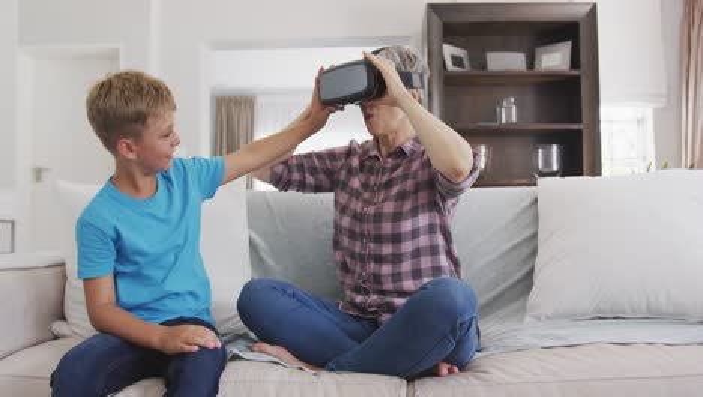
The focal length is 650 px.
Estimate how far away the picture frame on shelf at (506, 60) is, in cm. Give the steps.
Opposite edges: (485, 60), (526, 60)
Real size ~ 23.6 cm
Size in pixels = 526 - 485 = 41 px
Distance = focal length * real size / size in pixels = 650 * 23.6 / 41 = 374.1 cm
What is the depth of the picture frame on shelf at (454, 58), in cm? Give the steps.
Opposite edges: (443, 56), (468, 56)
Real size ~ 14.9 cm
Size in pixels = 468 - 443 = 25 px
Distance = focal length * real size / size in pixels = 650 * 14.9 / 25 = 387.4 cm
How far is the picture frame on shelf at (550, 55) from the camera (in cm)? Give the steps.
Opposite edges: (534, 55), (571, 55)
Real size ~ 21.5 cm
Size in pixels = 571 - 534 = 37 px
Distance = focal length * real size / size in pixels = 650 * 21.5 / 37 = 377.7 cm
